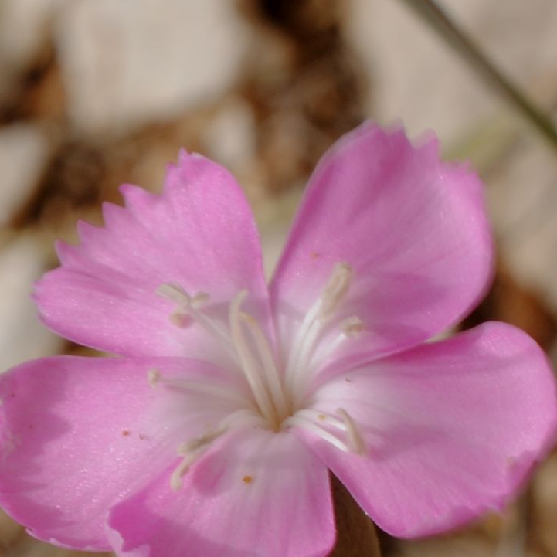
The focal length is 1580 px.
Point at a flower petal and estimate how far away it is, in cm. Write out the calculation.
Location: (445, 427)
Edges: (341, 480), (551, 374)
Size in pixels = √((551 - 341)² + (480 - 374)²) = 235 px
Physical size ≈ 1.0 cm
Depth = focal length · physical size / size in pixels = 1580 · 1.0 / 235 = 6.7 cm
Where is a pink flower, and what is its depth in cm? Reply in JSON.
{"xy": [270, 381], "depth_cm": 7.5}
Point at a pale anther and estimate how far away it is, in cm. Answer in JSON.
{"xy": [334, 290], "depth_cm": 7.3}
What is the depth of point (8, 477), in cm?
7.1
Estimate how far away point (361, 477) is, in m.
0.069
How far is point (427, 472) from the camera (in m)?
0.068
